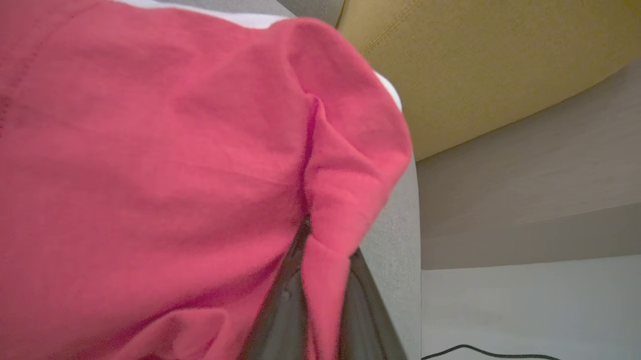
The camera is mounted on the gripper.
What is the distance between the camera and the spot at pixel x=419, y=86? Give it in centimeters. 38.7cm
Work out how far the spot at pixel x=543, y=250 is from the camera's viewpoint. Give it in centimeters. 46.2cm
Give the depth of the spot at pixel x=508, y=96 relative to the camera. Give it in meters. 0.376m
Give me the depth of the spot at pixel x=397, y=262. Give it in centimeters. 25.3cm
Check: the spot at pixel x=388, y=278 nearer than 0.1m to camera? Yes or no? No
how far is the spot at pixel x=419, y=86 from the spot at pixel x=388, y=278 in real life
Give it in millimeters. 312mm
